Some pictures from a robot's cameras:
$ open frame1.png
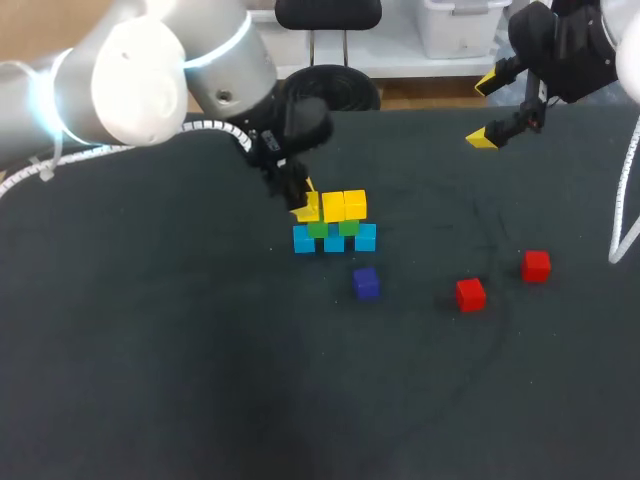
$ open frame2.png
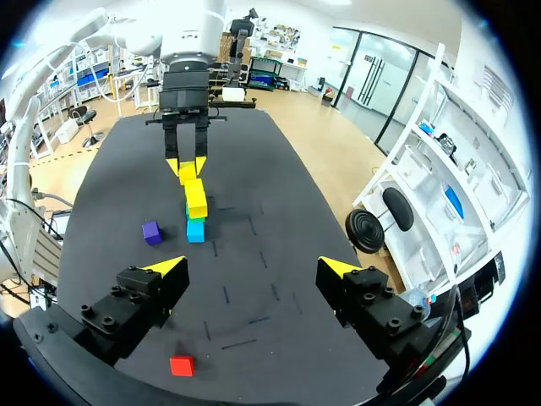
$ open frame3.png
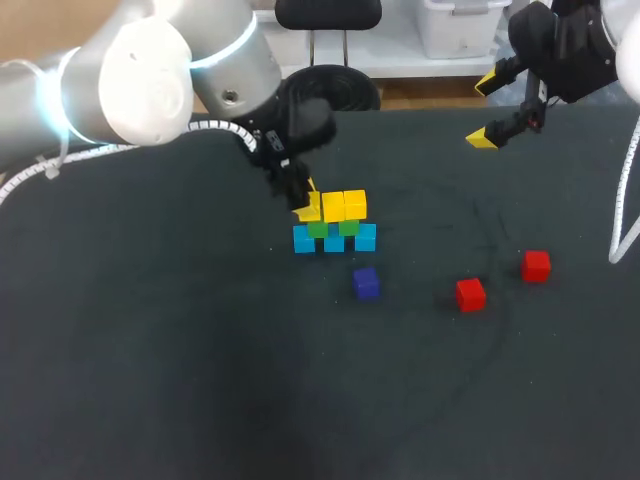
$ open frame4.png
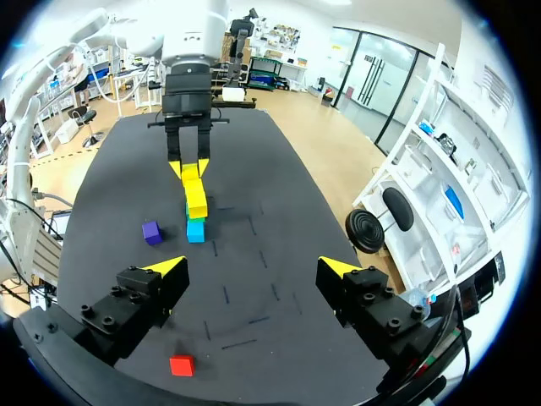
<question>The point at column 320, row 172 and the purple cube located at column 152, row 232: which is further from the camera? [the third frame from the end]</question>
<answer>point at column 320, row 172</answer>
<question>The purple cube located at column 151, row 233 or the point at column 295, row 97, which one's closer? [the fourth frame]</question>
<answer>purple cube located at column 151, row 233</answer>
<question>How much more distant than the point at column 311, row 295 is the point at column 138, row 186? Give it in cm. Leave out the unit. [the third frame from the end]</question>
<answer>7.8</answer>
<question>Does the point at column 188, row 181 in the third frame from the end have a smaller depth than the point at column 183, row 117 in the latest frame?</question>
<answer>No.</answer>
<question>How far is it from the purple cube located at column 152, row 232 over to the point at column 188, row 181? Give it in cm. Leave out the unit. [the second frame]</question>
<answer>11.4</answer>
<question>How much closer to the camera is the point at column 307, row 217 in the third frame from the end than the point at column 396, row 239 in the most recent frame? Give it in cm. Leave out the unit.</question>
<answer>74.5</answer>
